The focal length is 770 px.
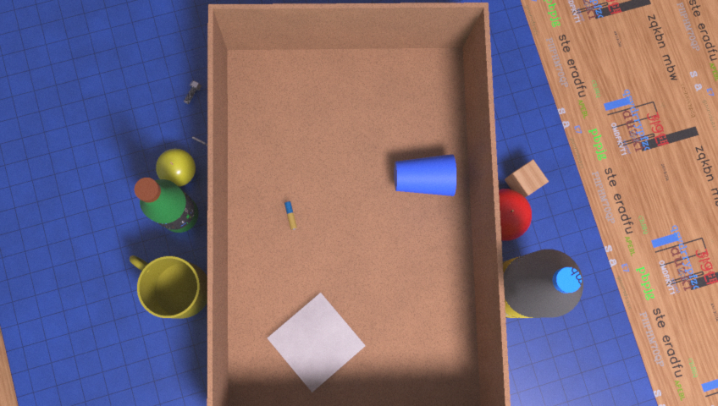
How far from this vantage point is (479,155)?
115.3 cm

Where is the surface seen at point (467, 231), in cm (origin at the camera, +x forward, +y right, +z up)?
(122.3, 17.3, -4.5)

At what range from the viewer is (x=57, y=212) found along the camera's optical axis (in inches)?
47.25

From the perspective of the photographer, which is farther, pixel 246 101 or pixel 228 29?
pixel 246 101

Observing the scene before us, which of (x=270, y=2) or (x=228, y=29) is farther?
(x=270, y=2)

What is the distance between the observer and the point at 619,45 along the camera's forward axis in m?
1.949

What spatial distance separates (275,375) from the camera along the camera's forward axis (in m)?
1.176

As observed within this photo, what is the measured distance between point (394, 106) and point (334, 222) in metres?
0.214

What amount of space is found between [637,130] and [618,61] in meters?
0.184

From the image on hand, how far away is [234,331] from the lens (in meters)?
1.183

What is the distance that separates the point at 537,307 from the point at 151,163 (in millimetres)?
639

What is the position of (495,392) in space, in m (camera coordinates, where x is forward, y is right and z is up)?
(1.077, 0.192, -0.266)

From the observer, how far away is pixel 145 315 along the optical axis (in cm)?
118.3

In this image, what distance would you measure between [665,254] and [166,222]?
1.294 m

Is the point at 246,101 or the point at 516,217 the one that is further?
the point at 246,101

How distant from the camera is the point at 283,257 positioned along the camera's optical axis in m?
1.203

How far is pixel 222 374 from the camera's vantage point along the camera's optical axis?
1.106 meters
